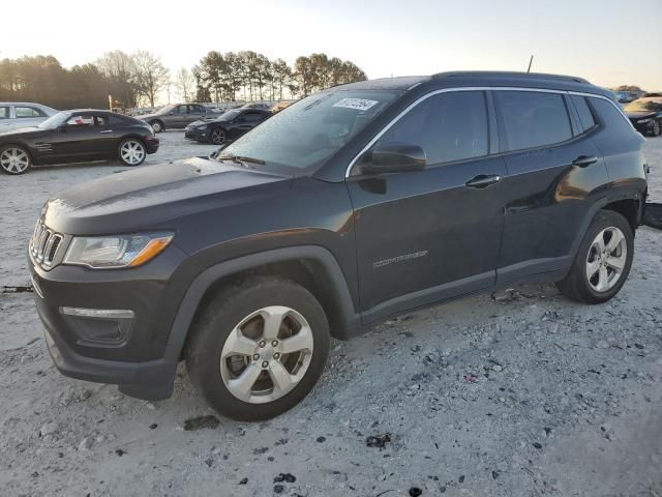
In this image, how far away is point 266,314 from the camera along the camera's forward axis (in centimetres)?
248

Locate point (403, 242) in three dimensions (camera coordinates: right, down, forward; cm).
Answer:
(41, -3, 282)

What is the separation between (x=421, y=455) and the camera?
2404 millimetres

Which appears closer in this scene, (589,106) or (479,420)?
(479,420)

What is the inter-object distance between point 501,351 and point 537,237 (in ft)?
2.70

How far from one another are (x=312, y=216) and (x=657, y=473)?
1.98m

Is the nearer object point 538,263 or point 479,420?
point 479,420

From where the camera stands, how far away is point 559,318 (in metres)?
3.82

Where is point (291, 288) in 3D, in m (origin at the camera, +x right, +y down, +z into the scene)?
(-0.20, 0.20, 2.52)

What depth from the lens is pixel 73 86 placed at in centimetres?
6712

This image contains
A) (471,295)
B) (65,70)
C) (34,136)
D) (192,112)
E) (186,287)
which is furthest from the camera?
(65,70)

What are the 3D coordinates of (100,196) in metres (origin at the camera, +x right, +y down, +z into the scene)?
(-1.20, -0.27, 2.61)

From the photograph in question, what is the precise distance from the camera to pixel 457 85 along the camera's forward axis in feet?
10.3

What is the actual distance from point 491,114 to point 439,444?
6.80 feet

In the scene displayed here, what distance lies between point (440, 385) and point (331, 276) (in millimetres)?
981

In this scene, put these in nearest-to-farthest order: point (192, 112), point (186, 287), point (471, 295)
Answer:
point (186, 287), point (471, 295), point (192, 112)

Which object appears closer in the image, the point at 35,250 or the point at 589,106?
the point at 35,250

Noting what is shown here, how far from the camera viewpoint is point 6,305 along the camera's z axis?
4047 millimetres

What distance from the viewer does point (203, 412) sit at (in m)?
2.73

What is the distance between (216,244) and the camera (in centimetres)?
227

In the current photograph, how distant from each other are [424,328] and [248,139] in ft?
6.13

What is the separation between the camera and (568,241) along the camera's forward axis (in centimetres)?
366

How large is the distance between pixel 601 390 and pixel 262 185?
225 cm
